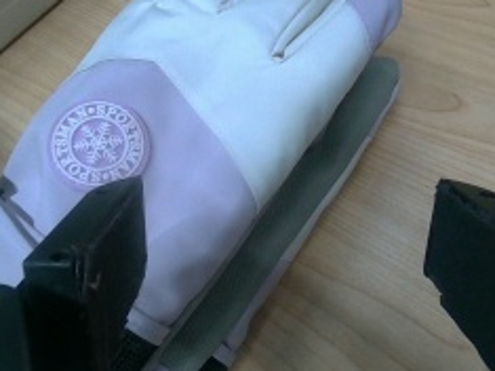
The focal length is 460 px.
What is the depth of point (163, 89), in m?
0.137
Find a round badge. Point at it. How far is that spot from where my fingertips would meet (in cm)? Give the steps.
Where the fingertips would meet: pixel (277, 216), depth ~ 11.2 cm
Round badge: pixel (97, 140), depth ~ 13.9 cm
Forward = object depth - fingertip depth = 13.9 - 11.2 = 2.7 cm
Right of the fingertips ~ -5.2 cm
Down from the fingertips ~ -2.1 cm
Total distance = sqrt(forward**2 + right**2 + down**2) = sqrt(2.7**2 + (-5.2)**2 + (-2.1)**2) = 6.2 cm
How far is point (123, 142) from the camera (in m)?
0.131
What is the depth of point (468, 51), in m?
0.216
